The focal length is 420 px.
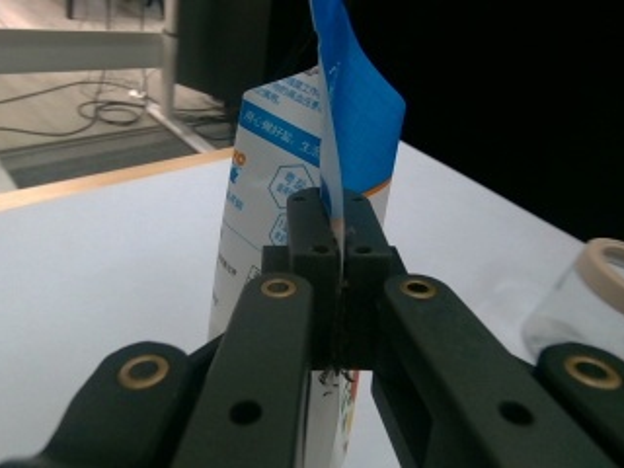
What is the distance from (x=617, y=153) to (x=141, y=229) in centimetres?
109.0

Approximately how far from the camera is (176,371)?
0.059 metres

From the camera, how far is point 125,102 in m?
1.966

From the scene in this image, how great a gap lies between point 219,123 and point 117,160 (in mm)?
620

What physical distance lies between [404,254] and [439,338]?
35.1cm

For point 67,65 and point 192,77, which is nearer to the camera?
point 67,65

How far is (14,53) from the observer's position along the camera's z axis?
4.177 ft

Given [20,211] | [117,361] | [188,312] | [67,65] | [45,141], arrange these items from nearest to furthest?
[117,361] < [188,312] < [20,211] < [67,65] < [45,141]

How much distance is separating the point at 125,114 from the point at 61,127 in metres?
0.304

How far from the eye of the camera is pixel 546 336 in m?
0.331

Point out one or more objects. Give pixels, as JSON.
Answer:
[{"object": "pouch", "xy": [256, 194]}]

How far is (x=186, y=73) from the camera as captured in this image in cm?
203.8

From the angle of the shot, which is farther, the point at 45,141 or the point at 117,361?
the point at 45,141

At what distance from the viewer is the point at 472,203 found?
1.755ft

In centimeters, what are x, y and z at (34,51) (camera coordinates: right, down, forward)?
(-89.1, -58.5, 131.4)

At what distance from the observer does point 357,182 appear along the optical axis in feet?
0.448

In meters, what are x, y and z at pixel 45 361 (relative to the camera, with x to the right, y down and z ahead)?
(-0.151, 0.072, 0.232)

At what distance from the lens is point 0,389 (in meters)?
0.214
